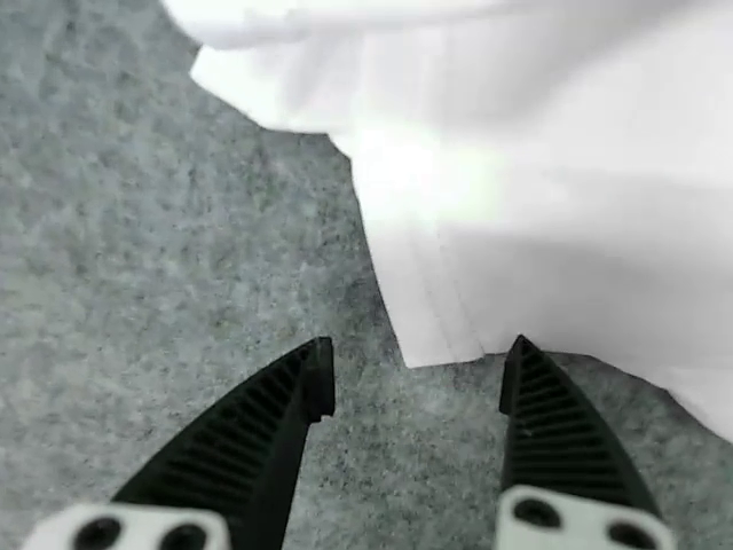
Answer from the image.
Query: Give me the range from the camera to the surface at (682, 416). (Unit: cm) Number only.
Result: 14.5
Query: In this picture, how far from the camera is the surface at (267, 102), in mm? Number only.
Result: 115
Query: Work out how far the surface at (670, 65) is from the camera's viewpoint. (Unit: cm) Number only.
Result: 11.4
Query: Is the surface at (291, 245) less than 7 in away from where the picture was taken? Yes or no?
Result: Yes
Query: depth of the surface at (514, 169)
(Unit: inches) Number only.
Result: 4.7
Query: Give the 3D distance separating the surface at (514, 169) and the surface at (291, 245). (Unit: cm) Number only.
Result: 5.5
